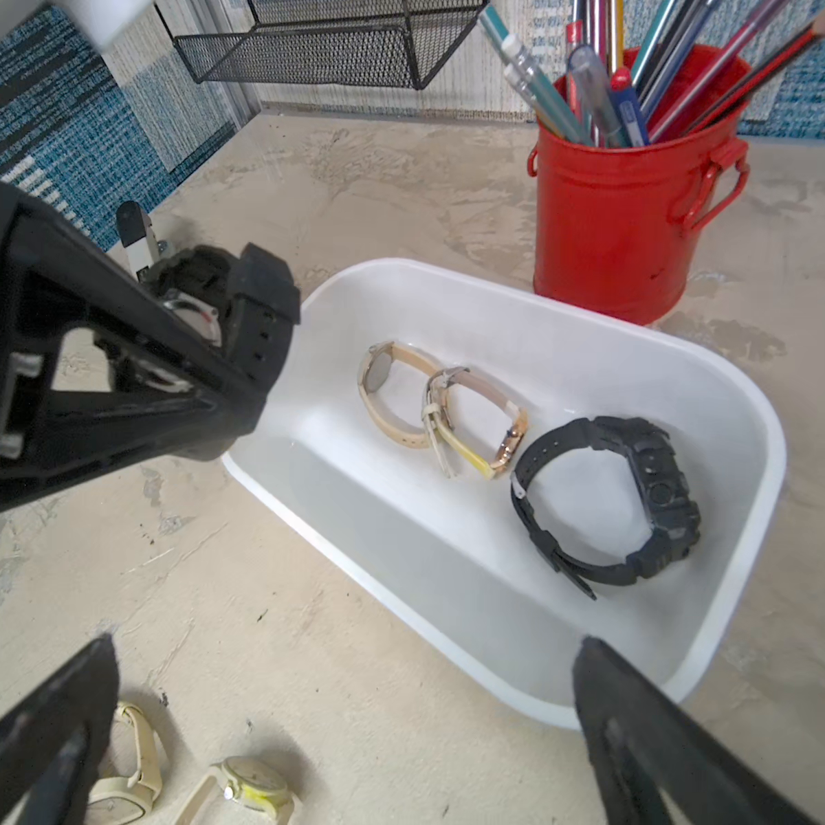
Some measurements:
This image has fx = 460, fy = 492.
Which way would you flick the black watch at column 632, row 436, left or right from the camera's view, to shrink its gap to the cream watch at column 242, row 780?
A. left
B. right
A.
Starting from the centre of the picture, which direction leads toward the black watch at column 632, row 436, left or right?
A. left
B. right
B.
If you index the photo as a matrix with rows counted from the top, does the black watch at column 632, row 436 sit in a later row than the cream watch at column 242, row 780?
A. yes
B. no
B.
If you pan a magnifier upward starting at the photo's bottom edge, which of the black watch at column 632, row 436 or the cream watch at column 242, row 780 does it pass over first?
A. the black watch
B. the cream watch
B.
